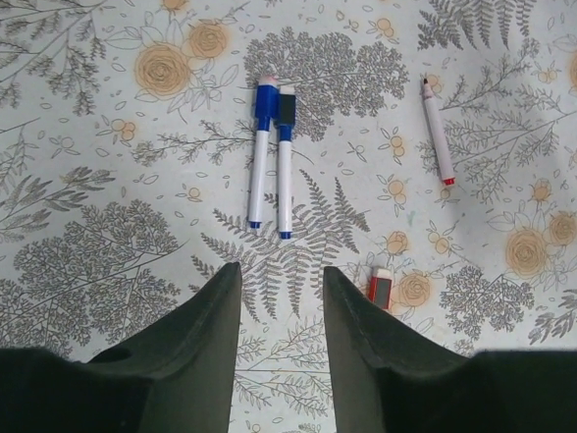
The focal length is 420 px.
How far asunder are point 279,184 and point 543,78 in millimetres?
253

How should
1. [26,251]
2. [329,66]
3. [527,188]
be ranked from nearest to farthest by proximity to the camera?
[26,251], [329,66], [527,188]

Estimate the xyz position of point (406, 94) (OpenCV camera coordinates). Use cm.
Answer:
(9.6, -9.8, 34.0)

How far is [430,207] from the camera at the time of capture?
0.339 meters

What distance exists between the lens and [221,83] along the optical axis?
0.316 m

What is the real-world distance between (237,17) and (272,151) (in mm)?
106

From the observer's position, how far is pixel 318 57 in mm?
329

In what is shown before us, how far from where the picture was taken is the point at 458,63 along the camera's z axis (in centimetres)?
35.0

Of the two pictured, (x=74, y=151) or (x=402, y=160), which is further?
(x=402, y=160)

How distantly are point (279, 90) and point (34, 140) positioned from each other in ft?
0.581

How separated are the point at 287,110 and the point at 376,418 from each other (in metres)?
0.272

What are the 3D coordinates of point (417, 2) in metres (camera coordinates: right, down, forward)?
(0.106, -0.176, 0.346)

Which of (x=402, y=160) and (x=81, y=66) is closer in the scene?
(x=81, y=66)

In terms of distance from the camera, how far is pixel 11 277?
285mm

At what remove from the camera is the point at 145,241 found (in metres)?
0.301

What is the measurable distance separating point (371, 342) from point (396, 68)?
12.00 inches

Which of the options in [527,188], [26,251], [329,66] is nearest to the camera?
[26,251]

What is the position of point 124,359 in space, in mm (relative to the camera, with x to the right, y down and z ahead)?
(-27, 24, 69)

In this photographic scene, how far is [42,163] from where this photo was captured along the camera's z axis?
29.2 centimetres

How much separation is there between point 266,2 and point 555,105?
262 millimetres

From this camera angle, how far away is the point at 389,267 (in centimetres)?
33.1

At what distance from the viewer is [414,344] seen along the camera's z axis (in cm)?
8.1
